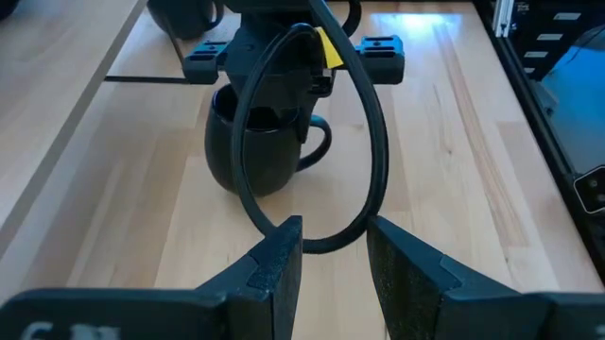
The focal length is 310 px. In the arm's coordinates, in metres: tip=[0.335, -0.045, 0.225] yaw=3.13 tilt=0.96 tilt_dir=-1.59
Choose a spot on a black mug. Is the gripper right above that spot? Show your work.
Black mug: at (274, 161)
Spot straight below the gripper: (315, 327)
Error right in the picture ≈ -0.040 m
Error up in the picture ≈ 0.135 m
Picture right, in the arm's axes = (cos(yaw), sin(yaw)) = (cos(3.13), sin(3.13)) = (-1.000, 0.012)
Picture up, in the arm's axes = (-sin(yaw), cos(yaw)) = (-0.012, -1.000)
Move = error right × picture right + error up × picture up = -0.040 × (-1.000, 0.012) + 0.135 × (-0.012, -1.000) = (0.038, -0.135) m
Target = tip + move = (0.335, -0.045) + (0.038, -0.135) = (0.373, -0.180) m
Distance to move = √(0.038² + (-0.135)²) = 0.140 m
Lined up (within 0.02 m)? 0.140 ≥ 0.02, so no
